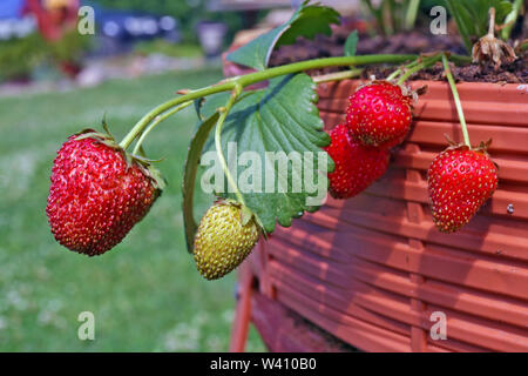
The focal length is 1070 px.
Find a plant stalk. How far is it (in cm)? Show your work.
Position in the image: (220, 141)
Edge pixels: (235, 87), (239, 202)
Span in the image = √((239 - 235)² + (202 - 87)²) = 115 px
Physical span ≈ 4.0 cm
Depth = focal length × physical span / span in the image = 1070 × 4.0 / 115 = 37.2 cm
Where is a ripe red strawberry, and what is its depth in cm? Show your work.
Position in the image: (97, 193)
Edge pixels: (81, 253), (112, 139)
Span in the image = √((112 - 81)² + (253 - 139)²) = 118 px
Physical span ≈ 3.9 cm
Depth = focal length × physical span / span in the image = 1070 × 3.9 / 118 = 35.4 cm
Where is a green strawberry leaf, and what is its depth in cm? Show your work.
Position in the image: (271, 149)
Edge pixels: (272, 230), (273, 79)
Span in the image = √((273 - 272)² + (230 - 79)²) = 151 px
Physical span ≈ 5.2 cm
Depth = focal length × physical span / span in the image = 1070 × 5.2 / 151 = 36.8 cm
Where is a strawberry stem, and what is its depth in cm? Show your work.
Position in the image: (263, 76)
Edge pixels: (120, 142), (465, 58)
Span in the image = √((465 - 120)² + (142 - 58)²) = 355 px
Physical span ≈ 12.3 cm
Depth = focal length × physical span / span in the image = 1070 × 12.3 / 355 = 37.1 cm
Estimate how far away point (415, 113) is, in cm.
35.9
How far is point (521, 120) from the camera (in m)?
0.336
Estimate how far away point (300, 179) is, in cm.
36.2
